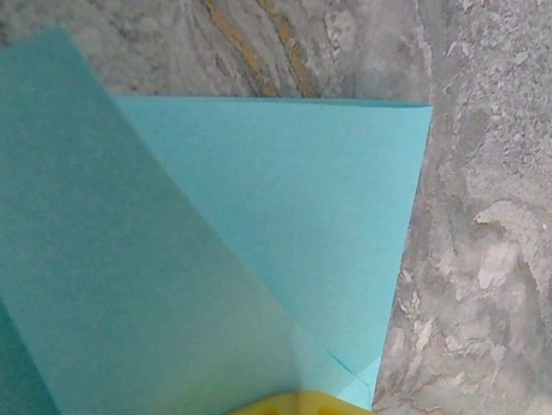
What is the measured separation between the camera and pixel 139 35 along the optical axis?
5.5 centimetres

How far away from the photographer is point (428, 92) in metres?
0.093

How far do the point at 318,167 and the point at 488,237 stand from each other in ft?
0.253

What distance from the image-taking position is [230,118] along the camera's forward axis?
0.207 ft

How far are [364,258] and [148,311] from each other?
4.3cm

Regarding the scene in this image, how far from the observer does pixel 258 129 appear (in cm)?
6.6

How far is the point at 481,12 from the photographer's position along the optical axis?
0.320 feet

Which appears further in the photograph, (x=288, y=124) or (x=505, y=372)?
(x=505, y=372)

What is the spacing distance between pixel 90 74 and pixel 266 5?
2.6 cm

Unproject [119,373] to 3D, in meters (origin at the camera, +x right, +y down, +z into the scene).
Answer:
(-0.021, 0.022, 0.062)

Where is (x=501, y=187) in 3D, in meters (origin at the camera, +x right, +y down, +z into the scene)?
(0.061, -0.005, 0.126)

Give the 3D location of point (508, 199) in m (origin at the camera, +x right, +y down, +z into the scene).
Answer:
(0.065, -0.002, 0.131)

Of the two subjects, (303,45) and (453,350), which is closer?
(303,45)

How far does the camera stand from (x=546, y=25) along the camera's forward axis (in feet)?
0.386

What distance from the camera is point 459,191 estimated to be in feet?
0.366

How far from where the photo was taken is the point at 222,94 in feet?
0.209

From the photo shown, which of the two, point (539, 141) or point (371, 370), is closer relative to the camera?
point (371, 370)

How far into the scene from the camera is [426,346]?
122mm

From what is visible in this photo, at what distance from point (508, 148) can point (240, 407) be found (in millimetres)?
94

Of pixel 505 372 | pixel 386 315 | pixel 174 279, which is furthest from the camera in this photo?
pixel 505 372

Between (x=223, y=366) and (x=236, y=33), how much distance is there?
0.049 m

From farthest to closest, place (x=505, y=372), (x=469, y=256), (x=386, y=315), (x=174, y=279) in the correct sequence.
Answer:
1. (x=505, y=372)
2. (x=469, y=256)
3. (x=386, y=315)
4. (x=174, y=279)

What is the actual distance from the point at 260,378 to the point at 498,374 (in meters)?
0.127
